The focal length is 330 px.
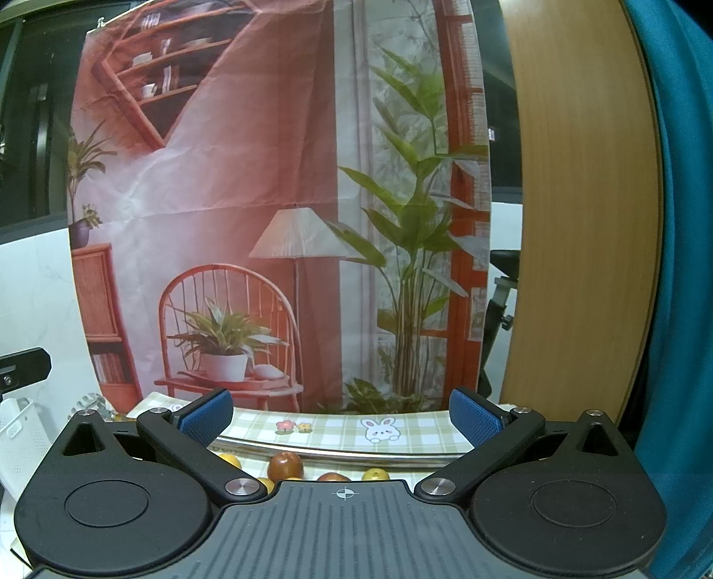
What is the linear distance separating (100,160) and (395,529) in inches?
45.08

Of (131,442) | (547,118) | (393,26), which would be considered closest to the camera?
(131,442)

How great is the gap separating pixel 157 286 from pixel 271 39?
0.767 m

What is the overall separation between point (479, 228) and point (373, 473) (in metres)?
0.659

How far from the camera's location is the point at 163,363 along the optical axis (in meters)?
0.926

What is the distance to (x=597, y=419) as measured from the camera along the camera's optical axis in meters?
0.072

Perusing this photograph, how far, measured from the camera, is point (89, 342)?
0.902m

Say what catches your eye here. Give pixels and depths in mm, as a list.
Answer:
- checked cloth (339, 430): 692 mm

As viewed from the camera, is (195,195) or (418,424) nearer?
(418,424)

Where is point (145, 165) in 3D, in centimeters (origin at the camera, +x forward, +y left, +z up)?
(75.6, 56.6, 41.3)

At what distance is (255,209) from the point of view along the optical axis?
802 mm

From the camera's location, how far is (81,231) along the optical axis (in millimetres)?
797

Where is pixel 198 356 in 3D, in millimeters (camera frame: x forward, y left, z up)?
(919, 434, -134)

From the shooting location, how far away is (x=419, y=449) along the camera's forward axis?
61.1cm

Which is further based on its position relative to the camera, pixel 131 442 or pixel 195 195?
pixel 195 195

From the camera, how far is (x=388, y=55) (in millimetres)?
675

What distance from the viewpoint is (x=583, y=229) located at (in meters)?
0.521

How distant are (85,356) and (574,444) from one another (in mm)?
1549
